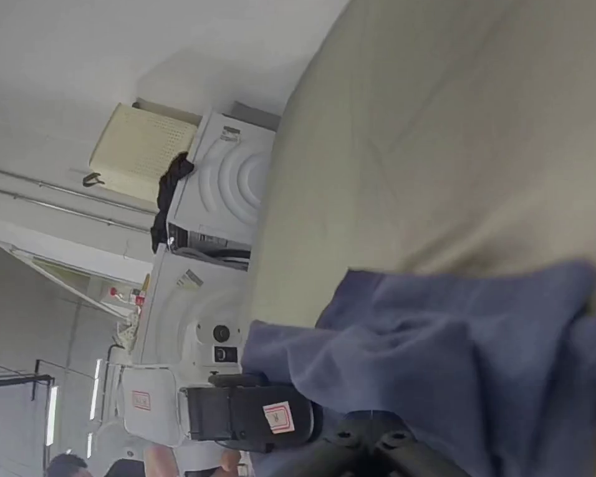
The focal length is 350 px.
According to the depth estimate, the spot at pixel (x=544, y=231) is 12.8 cm from the camera.
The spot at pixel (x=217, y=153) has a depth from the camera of 144.0 cm.
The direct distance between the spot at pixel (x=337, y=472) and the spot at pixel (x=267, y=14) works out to 136.0 cm.
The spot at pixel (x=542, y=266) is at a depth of 12.5 cm.
